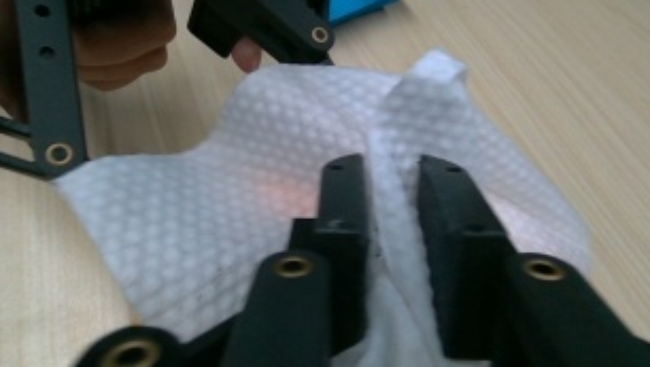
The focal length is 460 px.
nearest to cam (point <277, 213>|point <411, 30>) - Point <277, 213>.
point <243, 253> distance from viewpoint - 3.7 inches.
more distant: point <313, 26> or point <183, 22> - Point <183, 22>.
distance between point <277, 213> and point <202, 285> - 0.8 inches.
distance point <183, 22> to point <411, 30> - 6.2 inches.
